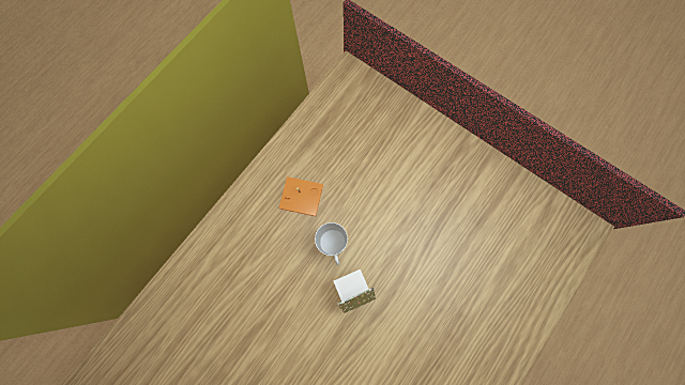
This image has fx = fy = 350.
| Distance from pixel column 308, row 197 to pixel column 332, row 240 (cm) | 16.7 |
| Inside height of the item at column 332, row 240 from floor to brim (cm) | 11.6 |
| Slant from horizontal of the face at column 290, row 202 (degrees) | 3 |
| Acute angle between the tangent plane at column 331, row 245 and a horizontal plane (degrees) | 0 |
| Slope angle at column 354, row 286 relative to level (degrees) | 0 |
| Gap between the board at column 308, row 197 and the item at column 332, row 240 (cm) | 6.1 |
